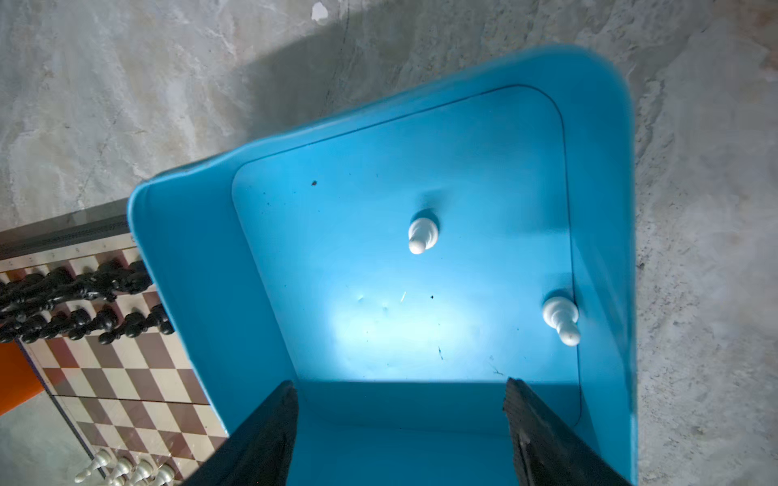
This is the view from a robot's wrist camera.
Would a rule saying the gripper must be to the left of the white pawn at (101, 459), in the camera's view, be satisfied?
no

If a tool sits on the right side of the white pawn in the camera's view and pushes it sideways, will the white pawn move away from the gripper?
yes

